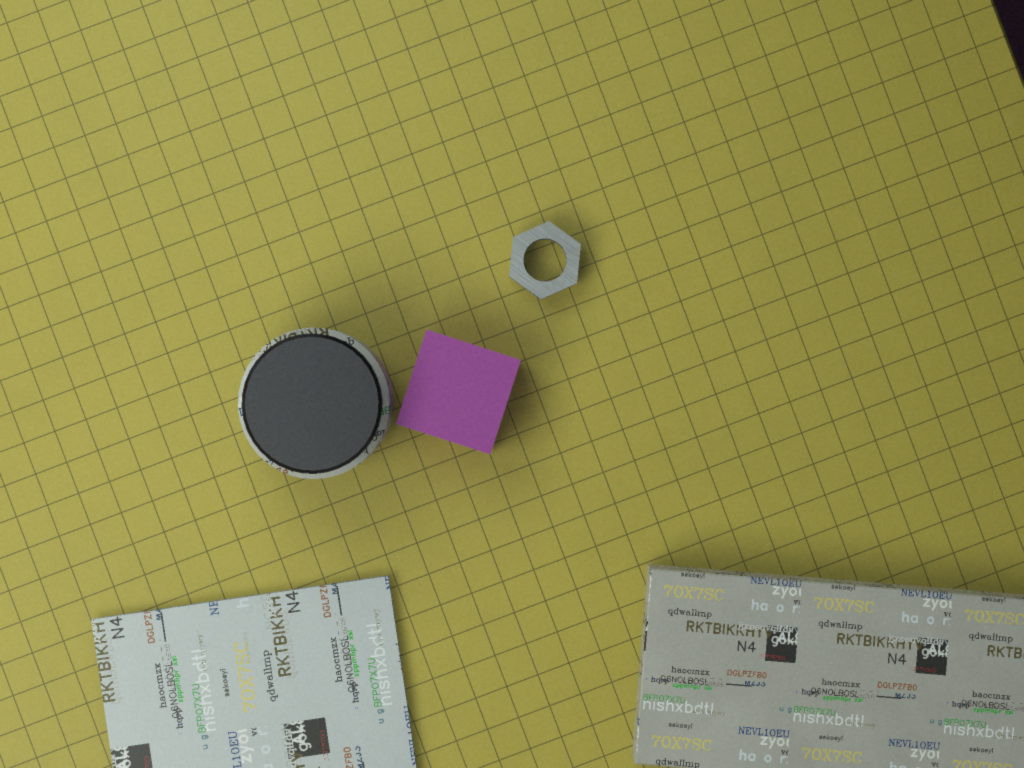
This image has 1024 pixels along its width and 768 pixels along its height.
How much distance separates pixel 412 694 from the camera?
2.027 m

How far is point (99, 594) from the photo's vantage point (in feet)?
6.650

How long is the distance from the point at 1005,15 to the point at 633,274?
0.876 metres

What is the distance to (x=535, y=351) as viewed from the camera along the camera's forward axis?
202.6cm

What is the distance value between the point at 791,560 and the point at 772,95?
0.870 ft

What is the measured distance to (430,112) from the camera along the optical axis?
2.025m

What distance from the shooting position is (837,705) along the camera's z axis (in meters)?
1.980

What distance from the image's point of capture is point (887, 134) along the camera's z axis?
2025 millimetres

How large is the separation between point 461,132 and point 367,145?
5.4 cm

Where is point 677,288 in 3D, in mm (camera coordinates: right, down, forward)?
(94, -54, 2026)

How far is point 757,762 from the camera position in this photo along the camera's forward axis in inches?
77.95

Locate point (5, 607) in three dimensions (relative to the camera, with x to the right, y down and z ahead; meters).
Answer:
(-0.289, 0.127, 2.027)

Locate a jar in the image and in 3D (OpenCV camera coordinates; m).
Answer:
(315, 403), at (-0.107, 0.011, 1.932)

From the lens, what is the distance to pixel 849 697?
1.980 metres

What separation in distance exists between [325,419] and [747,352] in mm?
257
